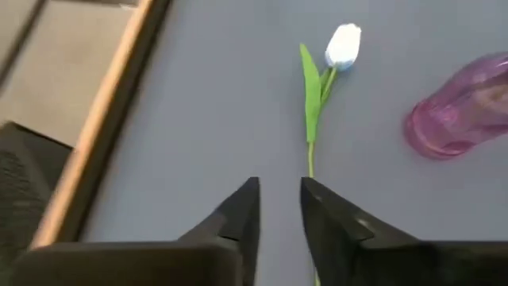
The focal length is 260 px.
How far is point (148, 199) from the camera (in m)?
0.279
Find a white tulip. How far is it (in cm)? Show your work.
Pixel: (342, 45)
Edge pixels: (330, 39), (358, 53)
Size in the image = √((358 − 330)² + (53 − 39)²) = 31 px
Actual size ≈ 3.8 cm
Depth = focal length × actual size / size in the image = 260 × 3.8 / 31 = 31.9 cm
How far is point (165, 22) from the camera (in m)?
0.351
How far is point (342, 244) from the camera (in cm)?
6.5
